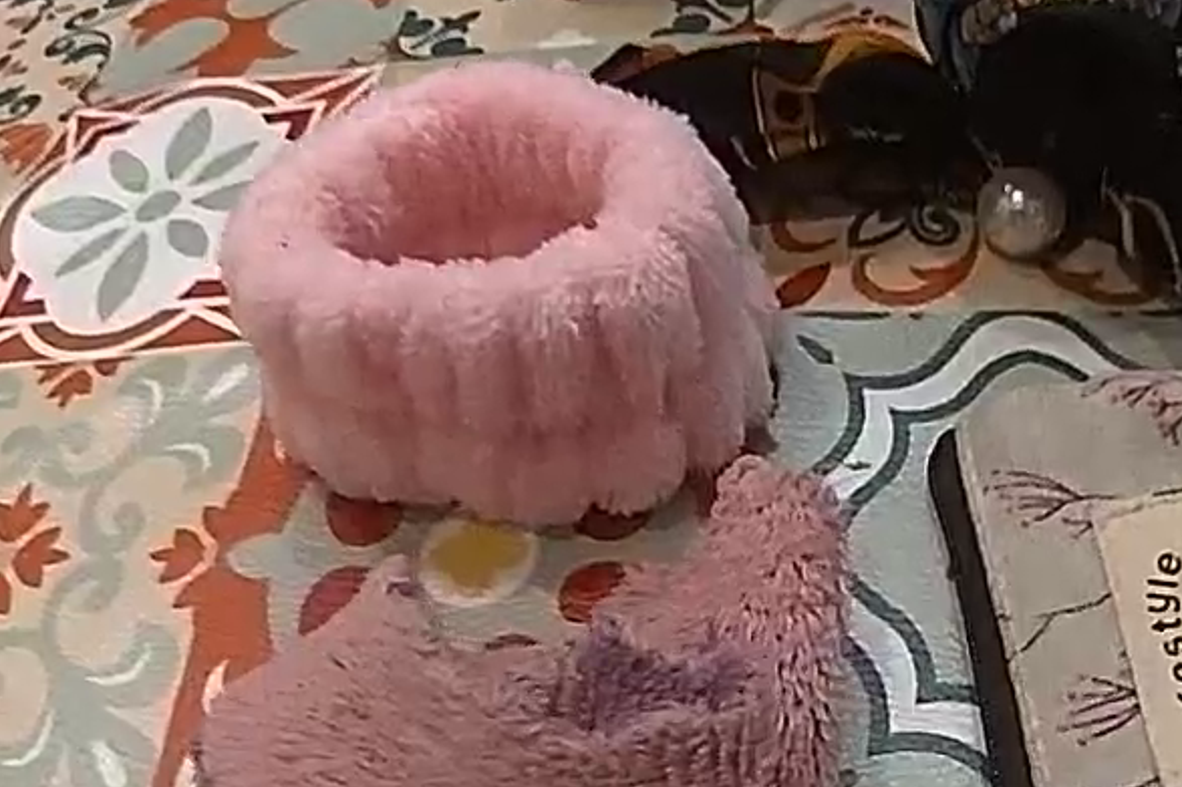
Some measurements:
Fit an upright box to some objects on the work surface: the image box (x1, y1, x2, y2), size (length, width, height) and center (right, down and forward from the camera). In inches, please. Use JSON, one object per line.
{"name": "pink fluffy headband", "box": [224, 62, 779, 525], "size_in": [2.9, 2.2, 2.0], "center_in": [-0.4, -0.4, 7.5]}

